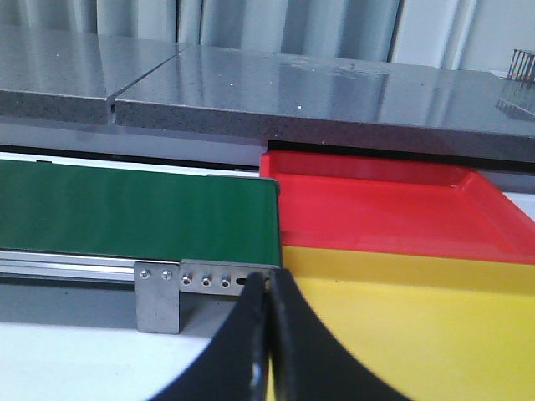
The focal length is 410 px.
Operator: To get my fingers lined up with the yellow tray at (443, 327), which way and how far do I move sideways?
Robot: right: 5.9 in
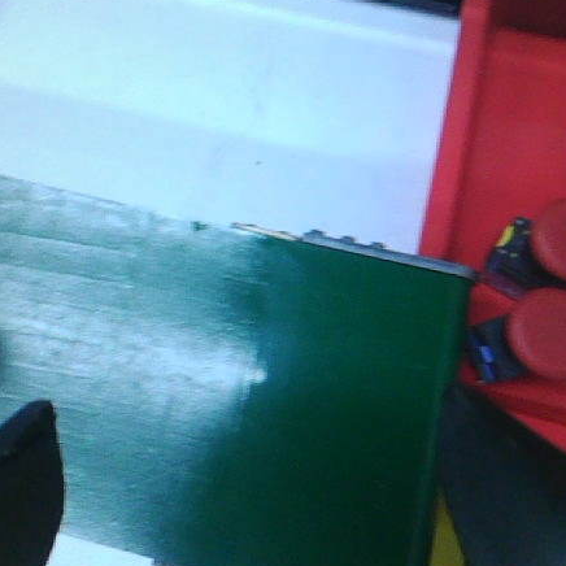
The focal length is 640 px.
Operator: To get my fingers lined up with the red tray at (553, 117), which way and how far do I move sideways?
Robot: right: 6.8 in
